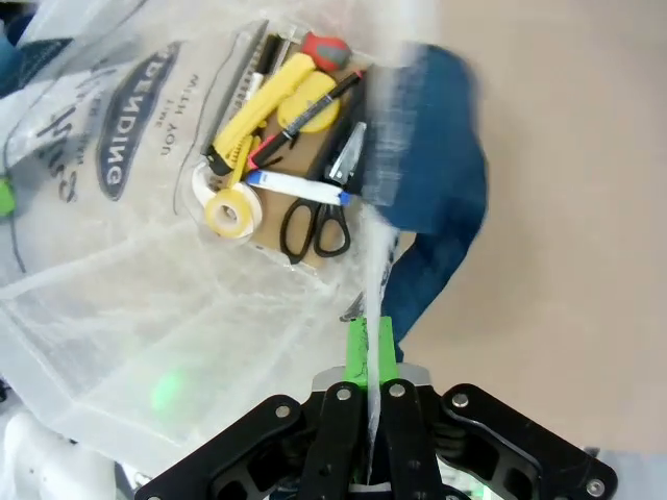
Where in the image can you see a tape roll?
(230, 215)

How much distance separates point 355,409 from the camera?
9.4cm

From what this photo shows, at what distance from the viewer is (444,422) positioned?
9.3 centimetres

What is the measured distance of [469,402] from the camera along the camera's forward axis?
0.094 meters

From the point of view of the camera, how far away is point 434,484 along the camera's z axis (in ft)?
0.216

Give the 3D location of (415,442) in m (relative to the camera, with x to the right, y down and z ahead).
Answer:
(0.020, 0.042, 0.080)

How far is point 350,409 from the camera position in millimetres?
95

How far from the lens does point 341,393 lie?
0.334ft

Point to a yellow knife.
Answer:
[260, 101]

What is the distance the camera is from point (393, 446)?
0.079m

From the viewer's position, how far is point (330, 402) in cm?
9.8
